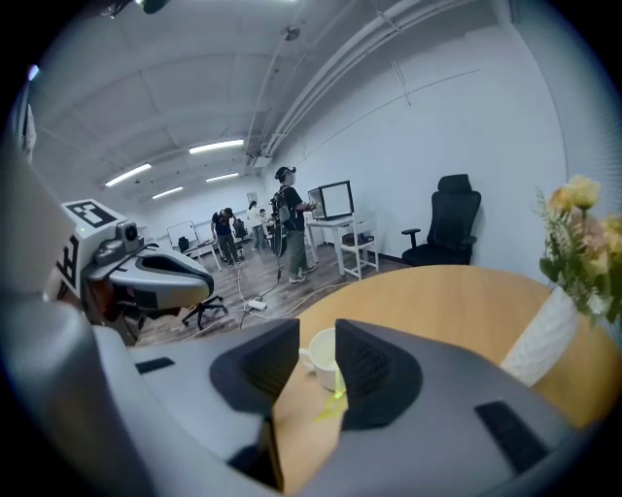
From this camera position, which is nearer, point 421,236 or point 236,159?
point 421,236

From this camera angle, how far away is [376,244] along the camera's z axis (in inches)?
74.86

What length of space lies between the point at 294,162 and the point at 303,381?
14.181 feet

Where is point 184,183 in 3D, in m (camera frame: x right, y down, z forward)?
(-4.918, -2.344, 4.202)

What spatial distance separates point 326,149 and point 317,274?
235.0cm

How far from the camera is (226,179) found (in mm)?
5142

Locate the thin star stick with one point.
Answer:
(330, 407)

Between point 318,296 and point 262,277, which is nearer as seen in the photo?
point 318,296

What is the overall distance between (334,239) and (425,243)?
46.95 inches

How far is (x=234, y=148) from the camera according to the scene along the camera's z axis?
386.7cm

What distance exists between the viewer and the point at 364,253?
230.7 centimetres

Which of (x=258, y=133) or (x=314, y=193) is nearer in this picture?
(x=314, y=193)

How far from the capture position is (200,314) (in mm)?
1473

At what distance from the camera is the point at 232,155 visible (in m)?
4.298

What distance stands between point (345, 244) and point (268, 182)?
552.9cm

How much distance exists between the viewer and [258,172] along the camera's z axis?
18.224ft

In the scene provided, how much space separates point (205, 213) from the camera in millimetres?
5065

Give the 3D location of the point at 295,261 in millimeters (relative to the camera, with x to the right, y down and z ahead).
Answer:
(-280, 233, 2165)
